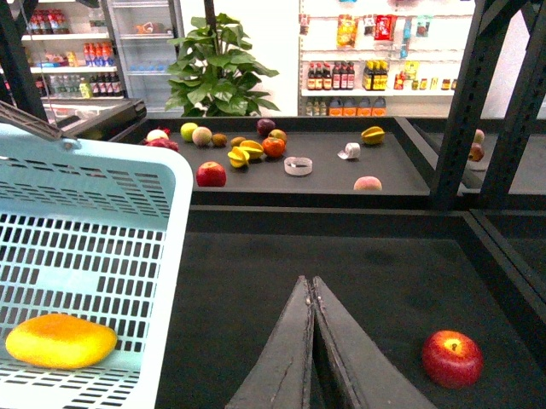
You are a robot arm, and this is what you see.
How wide must the gripper open to fit around the mango at column 60, row 341? Say it as you would aloud.
Answer:
seven centimetres
Give me the depth of the mango at column 60, row 341. Say it as you would aloud.
Answer:
forty centimetres
Straight-line distance, the mango at column 60, row 341 to the basket at column 127, row 159? Say it as you would aloud.
Answer:
twenty-four centimetres
Please report the distance between the lens and the basket at column 127, row 159. Say it as you would aloud.
Answer:
thirty-four centimetres
